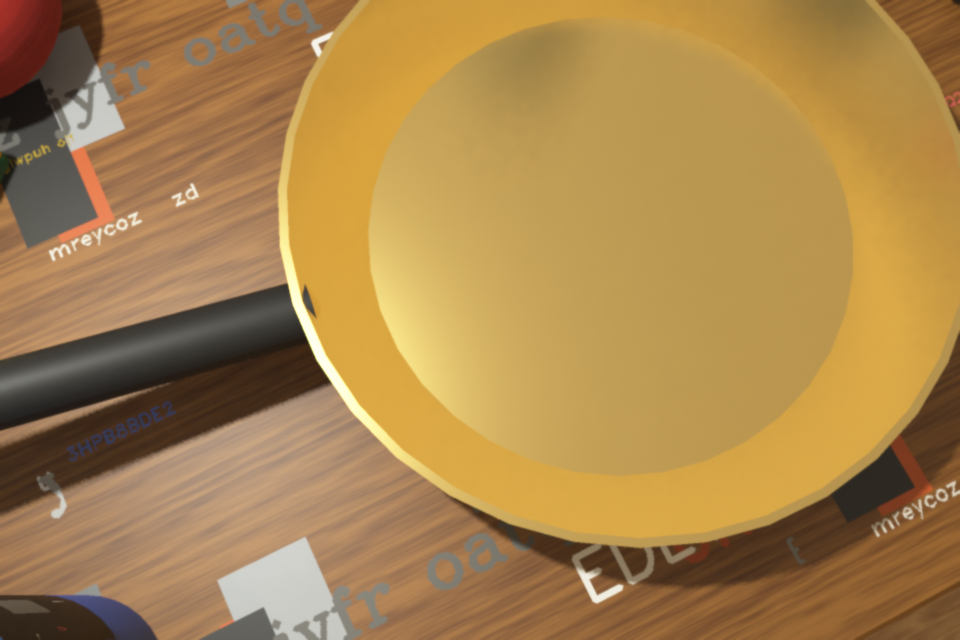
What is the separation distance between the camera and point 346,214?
14.84 inches

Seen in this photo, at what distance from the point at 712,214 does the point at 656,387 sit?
7.2 centimetres

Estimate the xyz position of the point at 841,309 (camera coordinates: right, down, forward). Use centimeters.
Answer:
(13.6, -0.4, 38.2)

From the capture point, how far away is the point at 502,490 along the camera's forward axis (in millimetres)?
334

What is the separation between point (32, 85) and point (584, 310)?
238 millimetres

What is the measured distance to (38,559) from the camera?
0.359 meters

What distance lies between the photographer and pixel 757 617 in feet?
1.170

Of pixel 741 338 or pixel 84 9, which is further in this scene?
pixel 84 9

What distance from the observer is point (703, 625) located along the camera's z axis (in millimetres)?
356

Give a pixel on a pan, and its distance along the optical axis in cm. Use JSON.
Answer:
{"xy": [597, 257], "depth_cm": 38.6}

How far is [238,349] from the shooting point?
1.097ft

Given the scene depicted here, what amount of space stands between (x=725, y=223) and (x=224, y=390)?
7.87 inches

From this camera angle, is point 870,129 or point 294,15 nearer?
point 870,129

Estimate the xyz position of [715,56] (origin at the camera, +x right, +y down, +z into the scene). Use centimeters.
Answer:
(9.5, -10.6, 40.9)

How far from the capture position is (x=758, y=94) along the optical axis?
40.5 cm

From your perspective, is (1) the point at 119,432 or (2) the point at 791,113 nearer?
(1) the point at 119,432

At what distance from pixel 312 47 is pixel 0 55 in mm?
116

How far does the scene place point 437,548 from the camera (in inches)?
14.23
